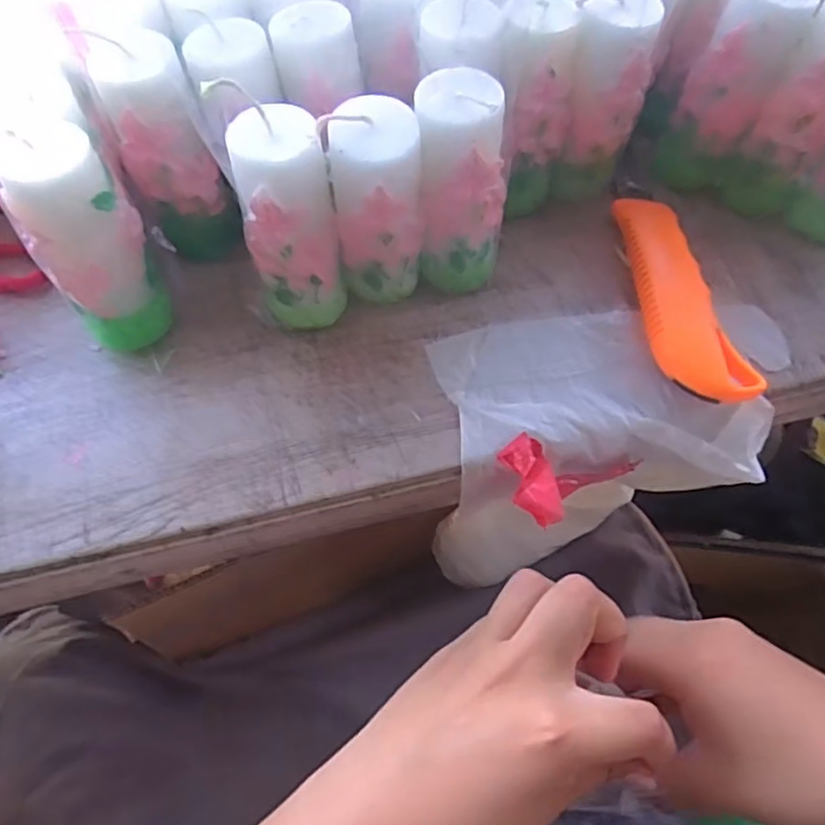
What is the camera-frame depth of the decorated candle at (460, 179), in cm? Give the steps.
Opposite edges: (458, 66), (463, 292)
Physical size across the line of sight ~ 10.8 cm
Apparent size = sqrt((463 - 458)**2 + (292 - 66)**2) = 226 px
Focal length ~ 650 px
Distance = focal length * physical size / apparent size = 650 * 10.8 / 226 = 31.1 cm
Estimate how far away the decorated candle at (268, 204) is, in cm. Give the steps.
Opposite edges: (234, 80), (309, 329)
Physical size across the line of sight ~ 11.9 cm
Apparent size = sqrt((309 - 234)**2 + (329 - 80)**2) = 260 px
Distance = focal length * physical size / apparent size = 650 * 11.9 / 260 = 29.8 cm
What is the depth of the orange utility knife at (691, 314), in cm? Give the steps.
Opposite edges: (617, 198), (729, 403)
Physical size across the line of sight ~ 12.2 cm
Apparent size = sqrt((729 - 617)**2 + (403 - 198)**2) = 234 px
Distance = focal length * physical size / apparent size = 650 * 12.2 / 234 = 33.9 cm
